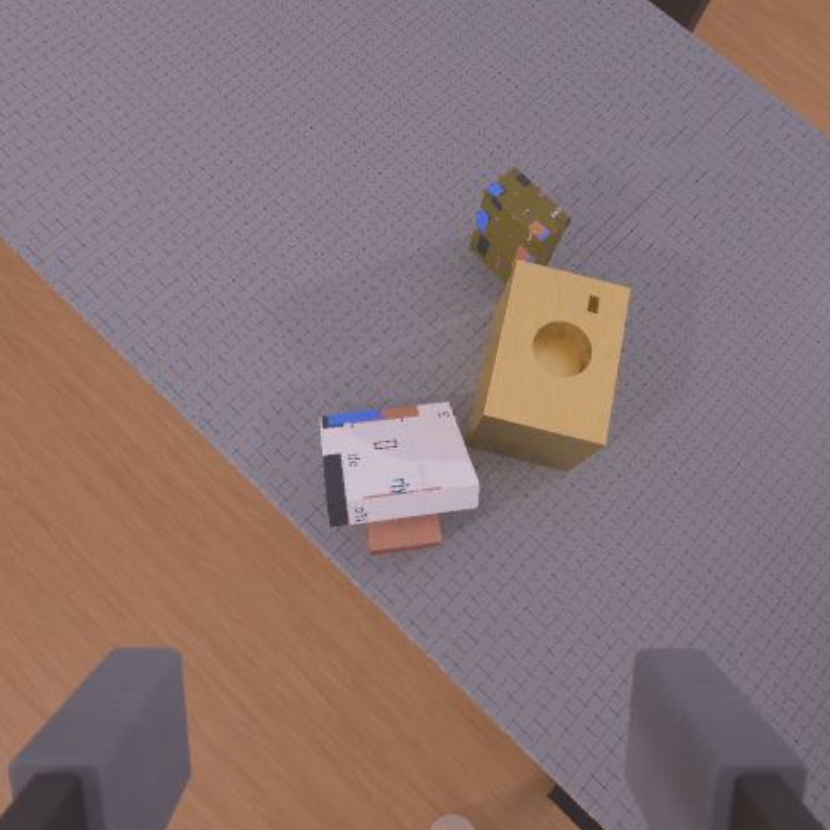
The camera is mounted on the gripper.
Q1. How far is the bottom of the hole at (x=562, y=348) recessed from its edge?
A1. 2.0 centimetres

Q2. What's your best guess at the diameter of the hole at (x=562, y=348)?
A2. 3.6 centimetres

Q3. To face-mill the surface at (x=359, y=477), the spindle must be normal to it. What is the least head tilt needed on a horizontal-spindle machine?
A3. 54 degrees

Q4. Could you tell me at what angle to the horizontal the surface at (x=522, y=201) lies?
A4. 0 degrees

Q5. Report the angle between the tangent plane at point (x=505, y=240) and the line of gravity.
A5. 0 degrees

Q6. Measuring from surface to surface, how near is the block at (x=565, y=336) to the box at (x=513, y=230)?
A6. 1.7 centimetres

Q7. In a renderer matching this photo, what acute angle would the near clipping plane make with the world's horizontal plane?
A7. 19 degrees

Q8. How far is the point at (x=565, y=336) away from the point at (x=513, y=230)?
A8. 7.9 centimetres

